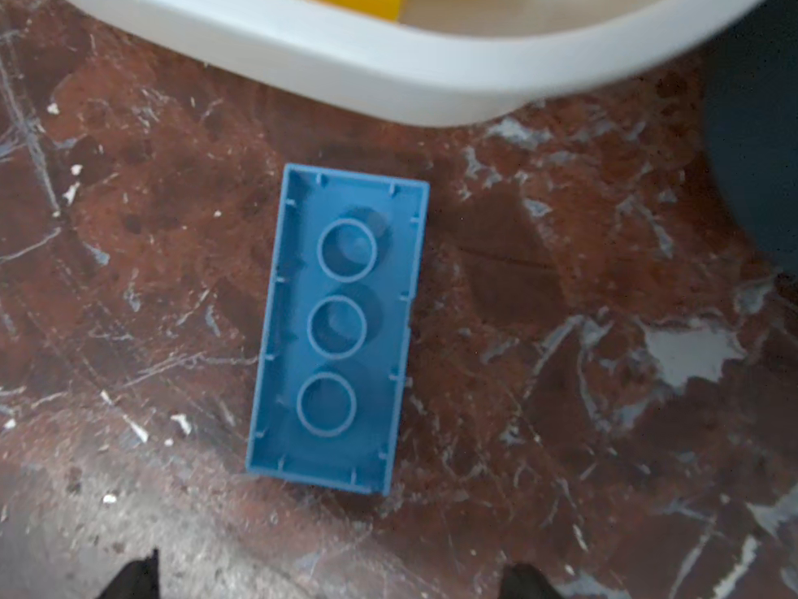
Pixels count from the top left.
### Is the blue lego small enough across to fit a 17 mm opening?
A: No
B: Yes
A

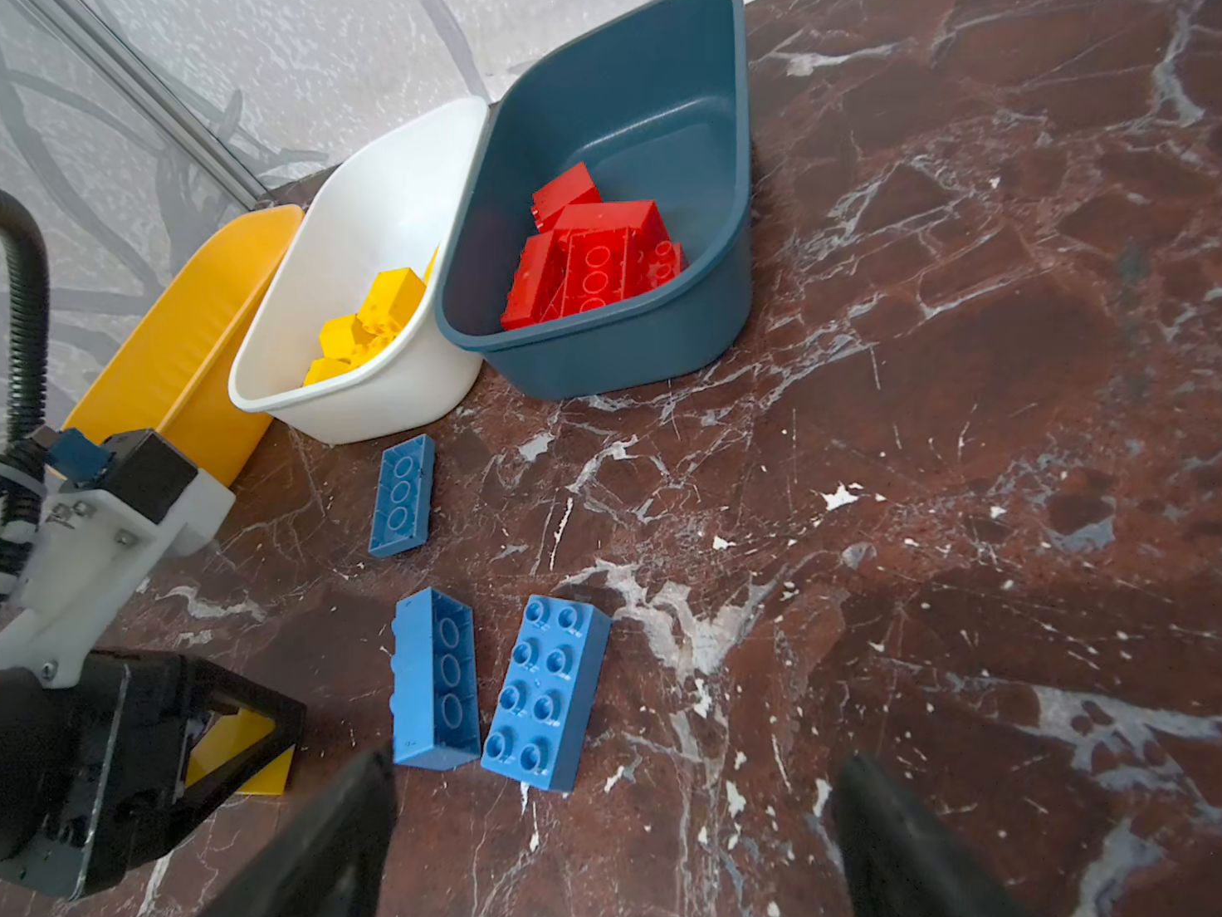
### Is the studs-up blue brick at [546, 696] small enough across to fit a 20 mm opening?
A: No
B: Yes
A

